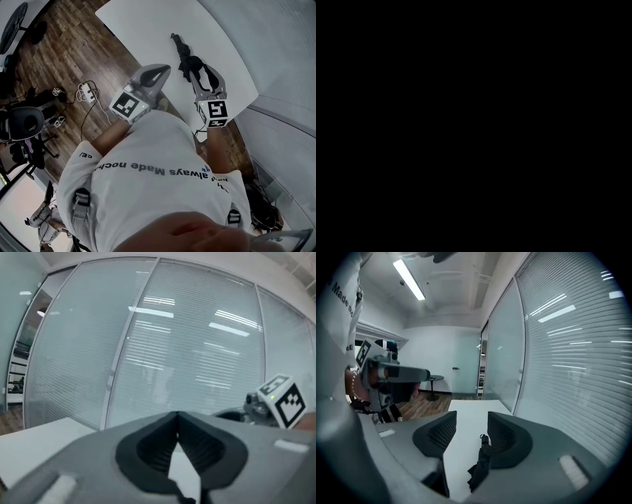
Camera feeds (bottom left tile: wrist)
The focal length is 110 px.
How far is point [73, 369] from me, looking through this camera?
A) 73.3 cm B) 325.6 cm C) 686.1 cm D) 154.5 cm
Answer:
A
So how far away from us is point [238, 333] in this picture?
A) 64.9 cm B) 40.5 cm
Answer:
A
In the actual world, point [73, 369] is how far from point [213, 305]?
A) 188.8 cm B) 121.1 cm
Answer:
B
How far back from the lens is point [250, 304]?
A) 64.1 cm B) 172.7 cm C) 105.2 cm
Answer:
A
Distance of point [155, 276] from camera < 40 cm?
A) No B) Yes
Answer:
A
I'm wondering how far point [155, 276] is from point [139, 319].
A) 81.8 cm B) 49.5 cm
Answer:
B
